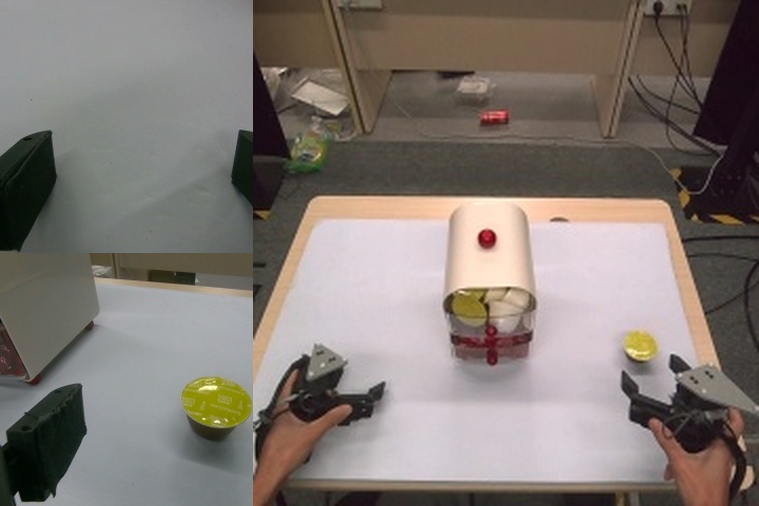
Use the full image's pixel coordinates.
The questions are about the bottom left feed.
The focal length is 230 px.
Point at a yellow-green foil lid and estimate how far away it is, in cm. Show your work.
Position in the image: (216, 407)
Opposite edges: (182, 402), (251, 402)
Span in pixels = 251 - 182 = 69 px
Physical span ≈ 5.1 cm
Distance from the camera = focal length × physical span / span in pixels = 230 × 5.1 / 69 = 17.0 cm
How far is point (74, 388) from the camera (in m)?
0.089
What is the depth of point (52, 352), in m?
0.250
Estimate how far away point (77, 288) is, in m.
0.271
